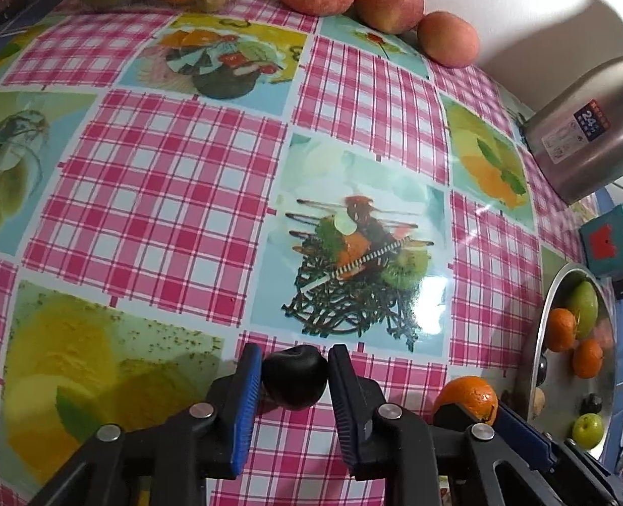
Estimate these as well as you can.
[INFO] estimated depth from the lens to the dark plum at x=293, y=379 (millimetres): 116
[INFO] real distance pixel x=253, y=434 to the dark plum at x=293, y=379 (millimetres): 39
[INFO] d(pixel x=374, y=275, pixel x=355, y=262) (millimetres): 13
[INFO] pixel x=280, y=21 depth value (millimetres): 224
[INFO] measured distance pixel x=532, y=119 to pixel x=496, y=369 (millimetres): 325
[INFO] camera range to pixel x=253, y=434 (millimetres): 123
